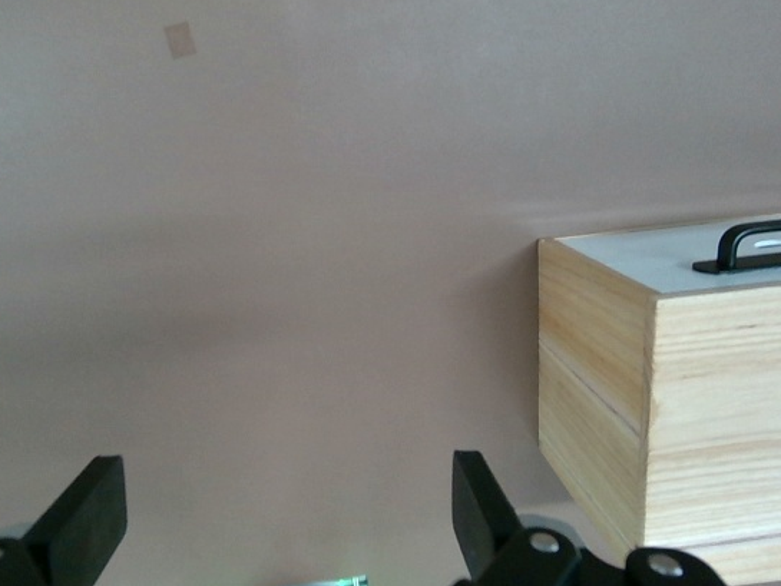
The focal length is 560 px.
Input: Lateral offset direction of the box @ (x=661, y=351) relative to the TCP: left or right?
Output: Right
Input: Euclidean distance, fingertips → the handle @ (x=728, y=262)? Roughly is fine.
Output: 424 mm
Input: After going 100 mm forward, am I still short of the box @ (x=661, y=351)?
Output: Yes
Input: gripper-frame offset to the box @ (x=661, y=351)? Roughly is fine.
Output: Right by 252 mm, down by 29 mm, forward by 233 mm
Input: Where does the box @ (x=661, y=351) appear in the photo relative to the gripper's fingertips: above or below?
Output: Above
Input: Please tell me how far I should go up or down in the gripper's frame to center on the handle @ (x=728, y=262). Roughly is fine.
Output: Up by 32 mm
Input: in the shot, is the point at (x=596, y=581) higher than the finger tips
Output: No
